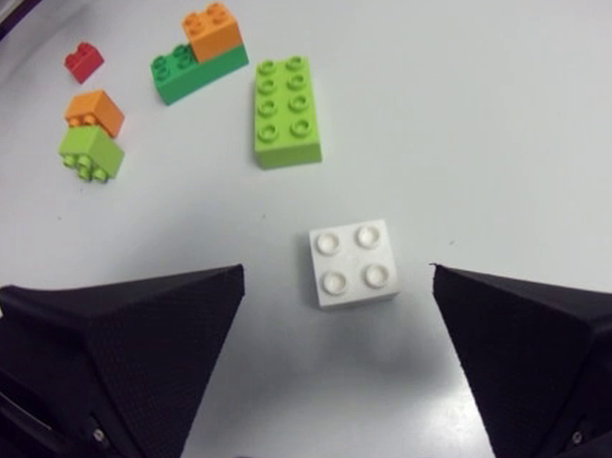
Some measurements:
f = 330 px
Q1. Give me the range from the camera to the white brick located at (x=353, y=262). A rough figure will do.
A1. Around 5 inches

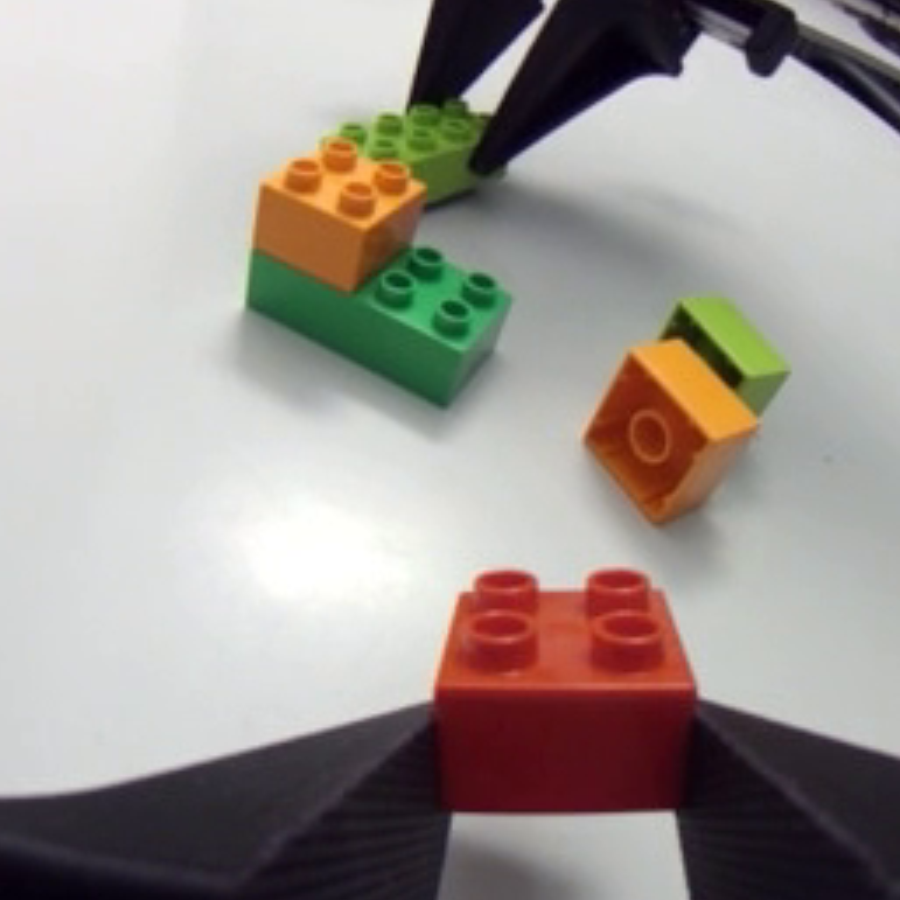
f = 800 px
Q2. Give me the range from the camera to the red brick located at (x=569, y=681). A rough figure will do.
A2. Around 4 inches

